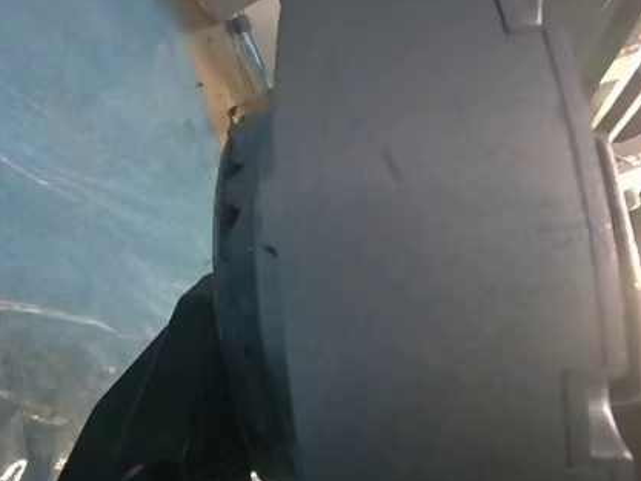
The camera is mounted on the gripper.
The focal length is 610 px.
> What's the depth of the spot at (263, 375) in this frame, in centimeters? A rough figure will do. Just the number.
7
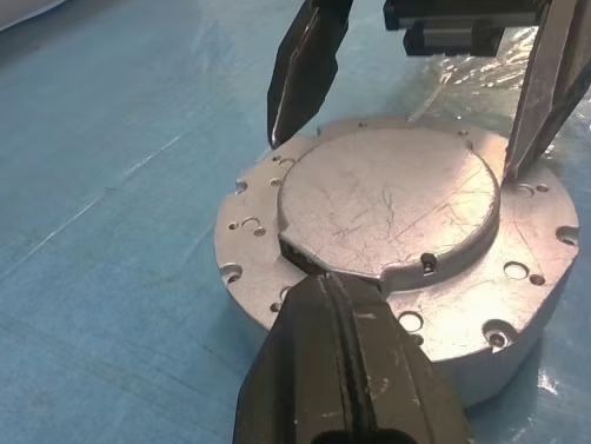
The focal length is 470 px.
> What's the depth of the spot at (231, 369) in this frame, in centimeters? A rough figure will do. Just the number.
15
